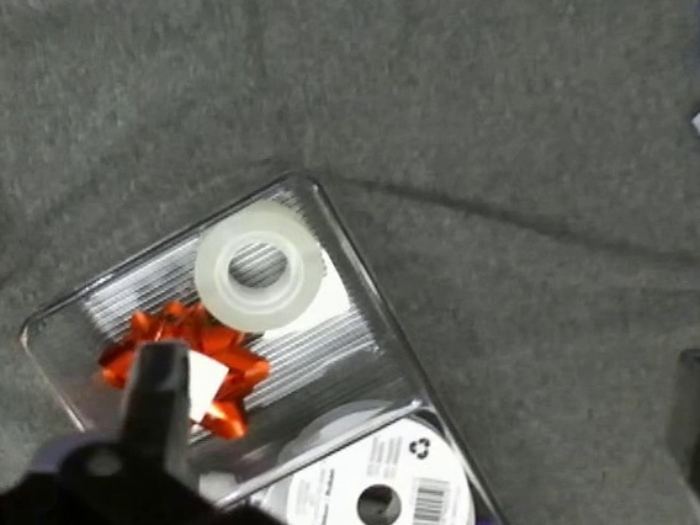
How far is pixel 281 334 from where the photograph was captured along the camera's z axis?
1.292 ft

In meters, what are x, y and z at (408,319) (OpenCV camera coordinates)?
(0.025, 0.025, 0.401)

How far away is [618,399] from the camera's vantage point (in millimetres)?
426

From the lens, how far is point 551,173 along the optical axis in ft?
1.27

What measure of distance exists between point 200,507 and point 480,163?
29.5 cm

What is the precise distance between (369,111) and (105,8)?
0.11 meters

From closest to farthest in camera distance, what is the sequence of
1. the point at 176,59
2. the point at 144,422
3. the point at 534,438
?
the point at 144,422 < the point at 176,59 < the point at 534,438

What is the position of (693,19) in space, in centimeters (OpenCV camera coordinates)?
(13.3, -9.5, 37.0)

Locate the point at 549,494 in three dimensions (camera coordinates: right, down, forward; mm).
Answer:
(94, 111, 440)

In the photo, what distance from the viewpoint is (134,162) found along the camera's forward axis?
1.194 ft

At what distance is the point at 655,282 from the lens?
1.338 ft

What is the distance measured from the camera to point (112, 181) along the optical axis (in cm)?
36.5

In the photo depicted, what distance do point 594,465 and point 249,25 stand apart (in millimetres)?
258

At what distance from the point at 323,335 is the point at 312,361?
0.044ft

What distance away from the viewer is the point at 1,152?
1.174ft

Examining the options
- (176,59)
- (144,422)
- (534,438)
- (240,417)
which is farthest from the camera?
(534,438)

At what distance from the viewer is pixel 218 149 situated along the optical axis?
36.6cm

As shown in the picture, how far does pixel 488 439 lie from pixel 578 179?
0.13 meters

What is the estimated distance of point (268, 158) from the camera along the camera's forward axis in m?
0.37

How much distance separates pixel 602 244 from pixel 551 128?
0.06 meters

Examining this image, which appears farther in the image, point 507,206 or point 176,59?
point 507,206

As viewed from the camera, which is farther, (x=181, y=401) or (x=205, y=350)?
(x=205, y=350)
